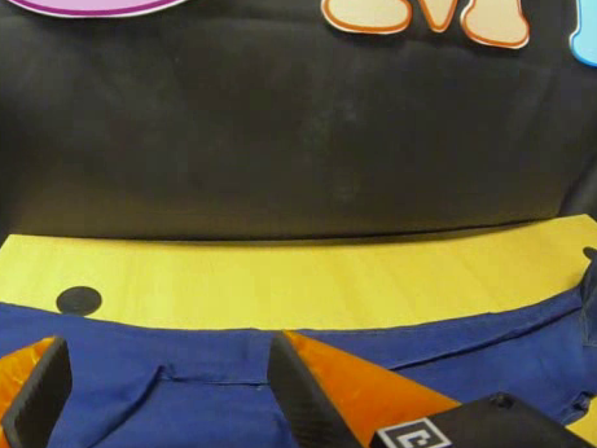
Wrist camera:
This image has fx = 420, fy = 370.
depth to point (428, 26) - 42 centimetres.
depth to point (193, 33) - 35 centimetres.
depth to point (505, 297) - 54 centimetres.
